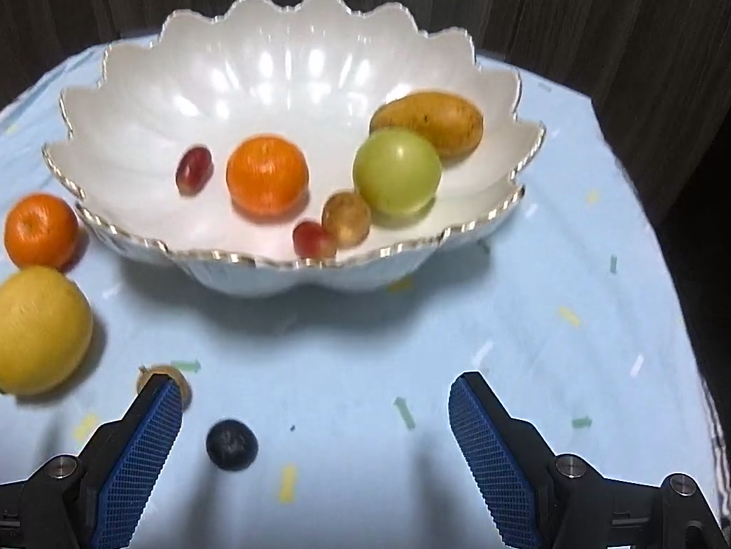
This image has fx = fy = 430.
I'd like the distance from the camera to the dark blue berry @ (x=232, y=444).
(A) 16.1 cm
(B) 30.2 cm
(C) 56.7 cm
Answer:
A
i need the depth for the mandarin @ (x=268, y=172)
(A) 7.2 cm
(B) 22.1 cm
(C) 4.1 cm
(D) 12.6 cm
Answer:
B
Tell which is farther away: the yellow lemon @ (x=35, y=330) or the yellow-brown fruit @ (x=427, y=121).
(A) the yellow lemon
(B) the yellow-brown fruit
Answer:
B
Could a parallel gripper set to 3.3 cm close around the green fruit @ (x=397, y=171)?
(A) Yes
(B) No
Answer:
B
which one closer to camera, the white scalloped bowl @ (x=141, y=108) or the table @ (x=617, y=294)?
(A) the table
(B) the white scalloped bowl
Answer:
A
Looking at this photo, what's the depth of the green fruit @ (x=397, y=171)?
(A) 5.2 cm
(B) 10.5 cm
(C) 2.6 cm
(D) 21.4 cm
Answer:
D
